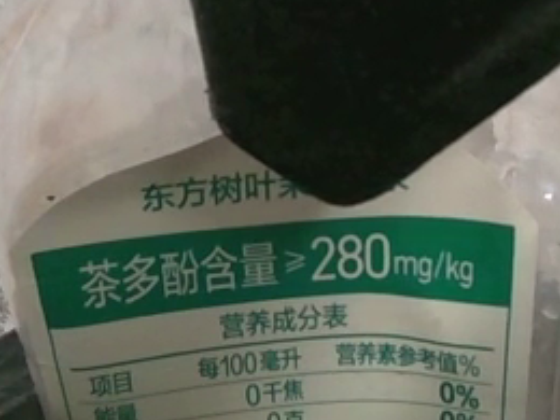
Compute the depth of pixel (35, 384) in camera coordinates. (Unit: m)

It's 0.078m away.

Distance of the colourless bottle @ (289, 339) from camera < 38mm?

No

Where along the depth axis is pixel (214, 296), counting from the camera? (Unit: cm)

Roughly 7.2cm from the viewpoint.

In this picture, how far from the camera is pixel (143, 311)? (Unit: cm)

It's roughly 7.3cm from the lens.

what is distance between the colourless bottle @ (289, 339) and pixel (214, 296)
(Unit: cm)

That's roughly 0.7cm.

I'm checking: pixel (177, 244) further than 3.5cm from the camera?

Yes

